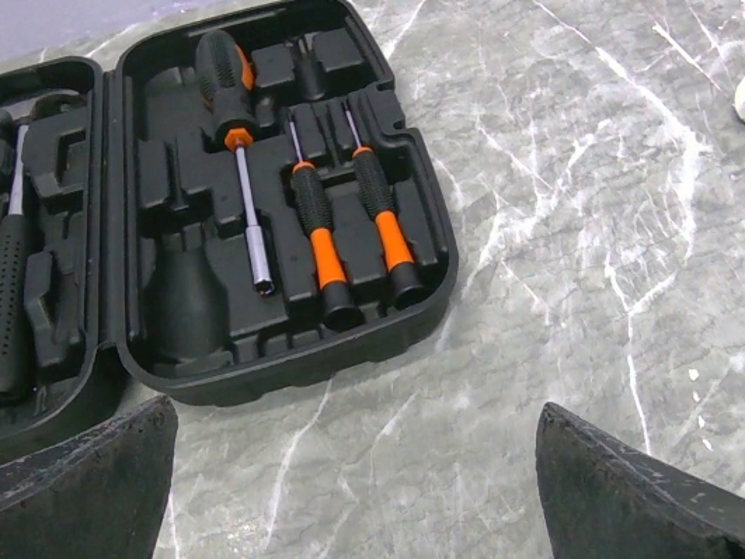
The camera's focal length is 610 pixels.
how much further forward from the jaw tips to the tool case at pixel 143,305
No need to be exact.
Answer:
Around 9 cm to go.
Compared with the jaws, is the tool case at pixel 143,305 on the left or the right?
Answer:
From what I can see, left.
